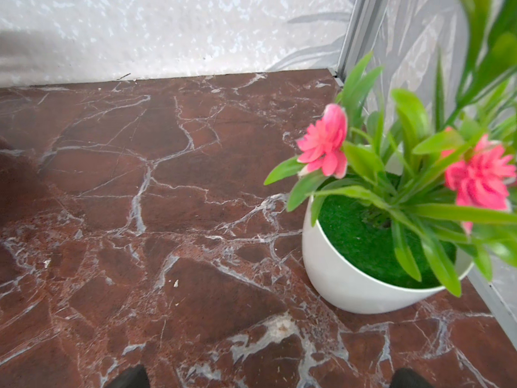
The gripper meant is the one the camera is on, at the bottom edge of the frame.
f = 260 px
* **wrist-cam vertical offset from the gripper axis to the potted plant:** up: 1.3 in
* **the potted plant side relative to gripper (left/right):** right
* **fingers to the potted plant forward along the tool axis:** 1.9 in
